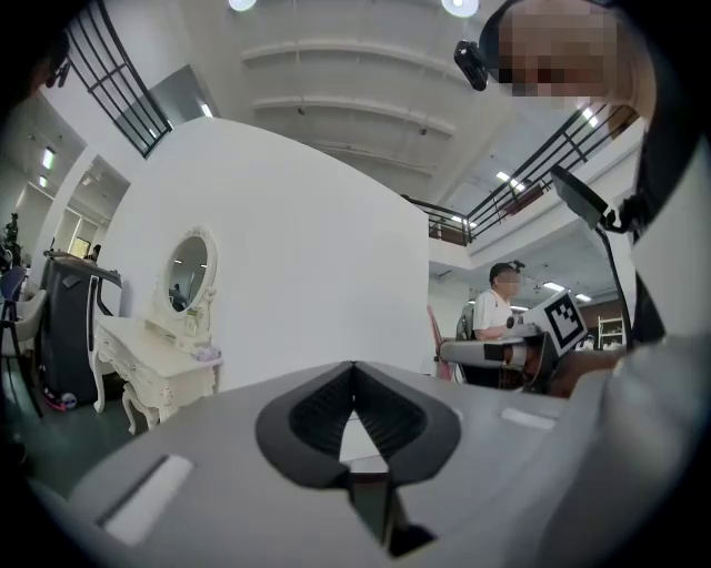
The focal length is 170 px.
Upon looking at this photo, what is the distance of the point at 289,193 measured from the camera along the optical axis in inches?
45.24

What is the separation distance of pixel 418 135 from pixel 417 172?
4.010 feet

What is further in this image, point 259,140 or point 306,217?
point 259,140

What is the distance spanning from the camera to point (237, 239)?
1028mm

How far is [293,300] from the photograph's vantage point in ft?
3.212

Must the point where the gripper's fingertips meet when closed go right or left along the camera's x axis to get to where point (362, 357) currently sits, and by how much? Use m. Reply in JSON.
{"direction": "right", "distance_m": 0.043}

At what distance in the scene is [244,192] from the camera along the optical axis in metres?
1.119

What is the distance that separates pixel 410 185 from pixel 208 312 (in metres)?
6.379

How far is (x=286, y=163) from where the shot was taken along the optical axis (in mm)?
1221

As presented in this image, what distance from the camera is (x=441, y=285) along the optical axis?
4.115 meters

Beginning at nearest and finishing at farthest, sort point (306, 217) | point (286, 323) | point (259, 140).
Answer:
point (286, 323), point (306, 217), point (259, 140)

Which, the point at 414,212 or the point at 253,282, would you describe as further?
the point at 414,212

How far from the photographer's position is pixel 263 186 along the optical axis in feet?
3.757

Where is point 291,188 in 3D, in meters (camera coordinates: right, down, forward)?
(-0.487, -0.747, 1.162)

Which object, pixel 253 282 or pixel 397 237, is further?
pixel 397 237

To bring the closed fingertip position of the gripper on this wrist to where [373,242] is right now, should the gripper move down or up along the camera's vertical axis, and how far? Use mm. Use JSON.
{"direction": "up", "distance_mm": 334}

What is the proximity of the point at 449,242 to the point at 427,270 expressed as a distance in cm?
243.7

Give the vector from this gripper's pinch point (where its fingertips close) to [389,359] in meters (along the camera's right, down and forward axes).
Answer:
(0.205, 0.412, 0.843)

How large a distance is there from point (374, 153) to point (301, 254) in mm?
5096

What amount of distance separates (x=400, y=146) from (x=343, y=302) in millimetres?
5353

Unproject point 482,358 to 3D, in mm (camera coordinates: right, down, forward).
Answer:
(148, 87, 156)

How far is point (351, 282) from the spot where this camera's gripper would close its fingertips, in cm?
93.1

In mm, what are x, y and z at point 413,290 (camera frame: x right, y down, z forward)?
(394, 44, 1070)

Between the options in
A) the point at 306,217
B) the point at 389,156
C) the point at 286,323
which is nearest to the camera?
the point at 286,323

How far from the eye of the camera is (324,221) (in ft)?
3.674

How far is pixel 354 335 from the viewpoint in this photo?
0.968 metres

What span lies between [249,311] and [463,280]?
15.131 ft
